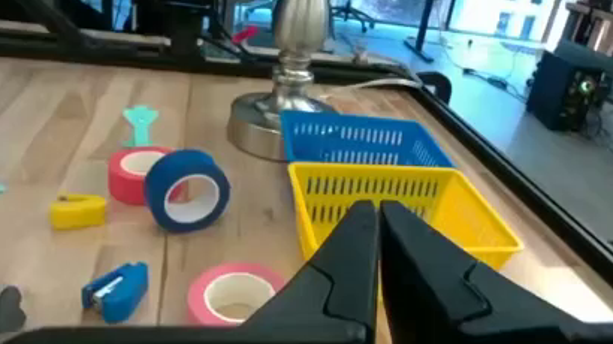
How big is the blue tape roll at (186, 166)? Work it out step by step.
Real size ≈ 5.8 cm
Edge pixels: (149, 209), (222, 173)
Apparent size = √((222 - 149)² + (209 - 173)²) = 81 px
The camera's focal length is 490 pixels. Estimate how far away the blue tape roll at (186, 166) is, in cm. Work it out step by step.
Distance from the camera = focal length × real size / apparent size = 490 × 5.8 / 81 = 35.1 cm
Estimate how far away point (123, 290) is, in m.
0.292
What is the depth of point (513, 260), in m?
0.422
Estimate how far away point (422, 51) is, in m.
4.734
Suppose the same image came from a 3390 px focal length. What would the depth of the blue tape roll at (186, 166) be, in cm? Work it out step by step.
Distance from the camera = focal length × real size / apparent size = 3390 × 5.8 / 81 = 242.7 cm
